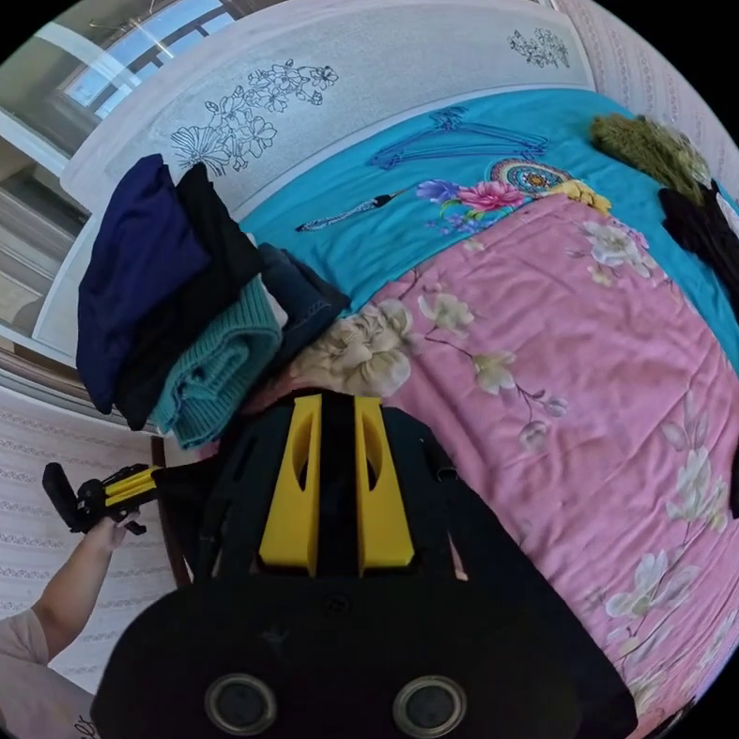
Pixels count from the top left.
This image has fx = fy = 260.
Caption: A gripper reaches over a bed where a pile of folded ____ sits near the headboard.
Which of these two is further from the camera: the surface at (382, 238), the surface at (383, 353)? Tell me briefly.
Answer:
The surface at (382, 238).
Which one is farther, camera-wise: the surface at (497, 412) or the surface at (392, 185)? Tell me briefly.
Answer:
The surface at (392, 185) is more distant.
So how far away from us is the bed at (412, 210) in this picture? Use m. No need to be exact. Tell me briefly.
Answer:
It's 0.50 m away.
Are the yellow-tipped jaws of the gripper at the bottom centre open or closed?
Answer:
The gripper is open, with a gap between its two yellow jaws.
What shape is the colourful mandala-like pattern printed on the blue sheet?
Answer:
Round
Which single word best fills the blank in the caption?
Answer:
clothes
